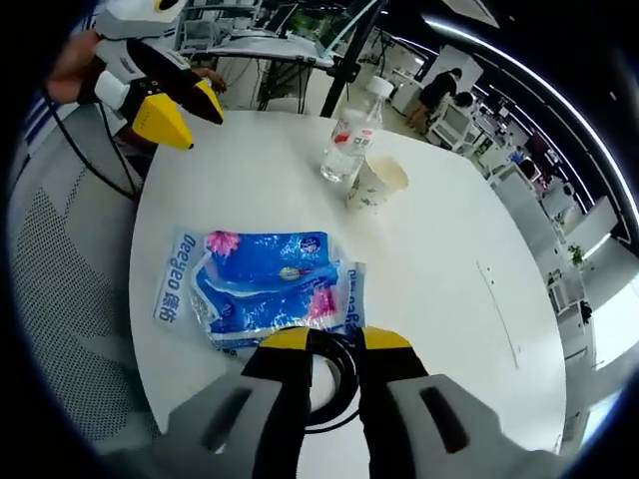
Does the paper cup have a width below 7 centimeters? yes
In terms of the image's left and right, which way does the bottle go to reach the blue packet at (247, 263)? left
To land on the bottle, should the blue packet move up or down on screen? up
